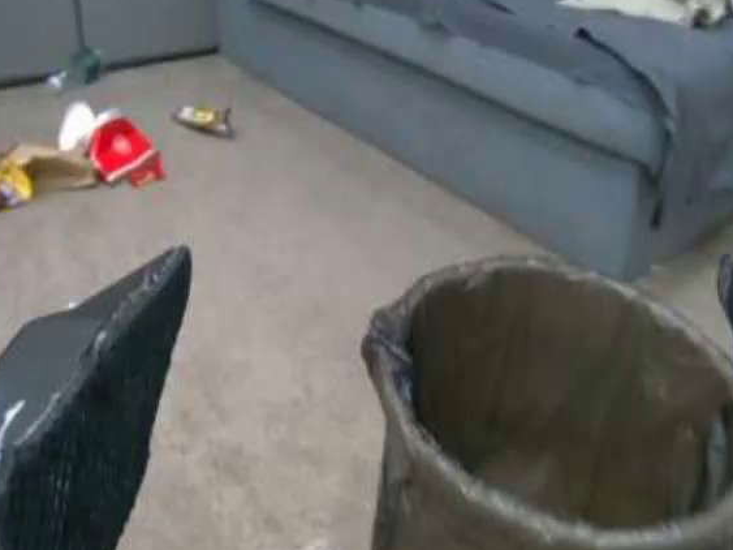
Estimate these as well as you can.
**Pixel (624, 160) closer than 60 cm to the lens?**
nope

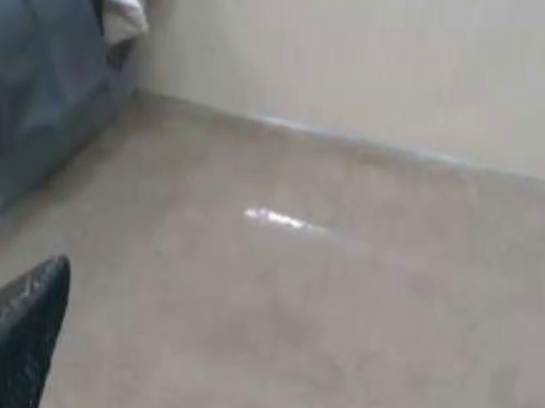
**Pixel (286, 70) closer than 230 cm to the lens?**
yep

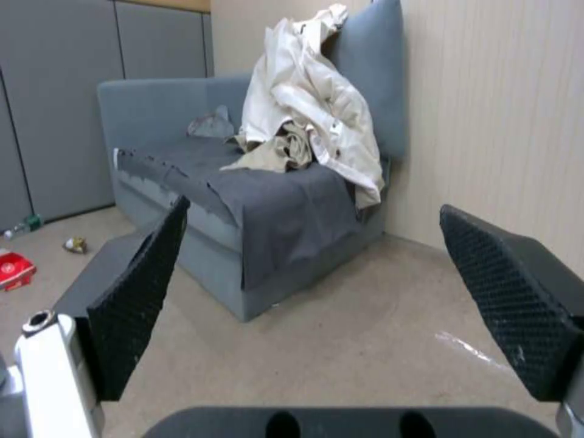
**Pixel (448, 57) closer than 200 cm to the lens?**
yep

